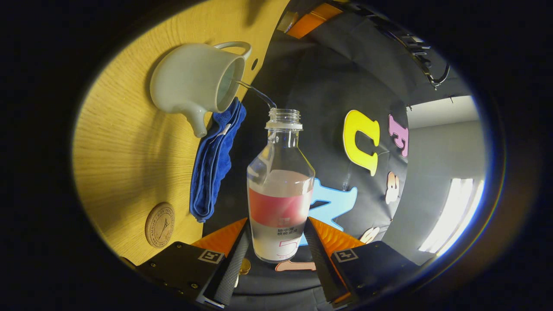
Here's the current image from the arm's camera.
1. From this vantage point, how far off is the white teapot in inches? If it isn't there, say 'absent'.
The range from the camera to the white teapot is 3 inches.
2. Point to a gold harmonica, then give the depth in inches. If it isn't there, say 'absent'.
absent
